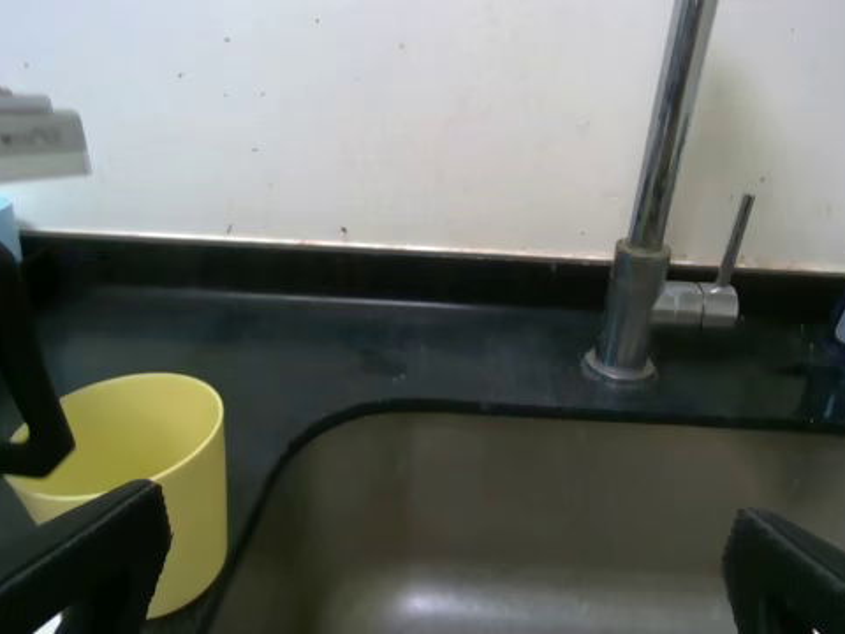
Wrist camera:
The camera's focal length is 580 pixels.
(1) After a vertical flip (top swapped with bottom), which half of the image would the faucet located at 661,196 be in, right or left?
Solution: Right
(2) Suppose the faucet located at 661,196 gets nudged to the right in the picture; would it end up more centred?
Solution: No
